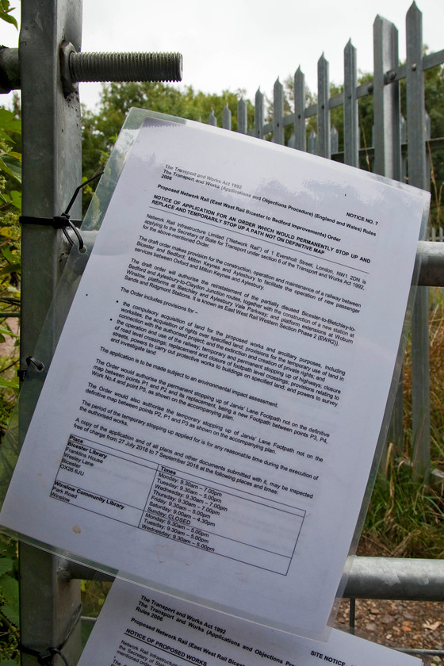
<question>What is the distance between the camera and pixel column 281, row 539? Reply in plain English.</question>
<answer>0.562 metres or so.</answer>
<question>Please tell me the depth of the table of opening times as seen from the camera. Reply in plain English.</question>
<answer>About 0.565 metres from the camera.</answer>
<question>The threaded bolt — depth? Reply in plain English.</question>
<answer>0.598 metres.</answer>
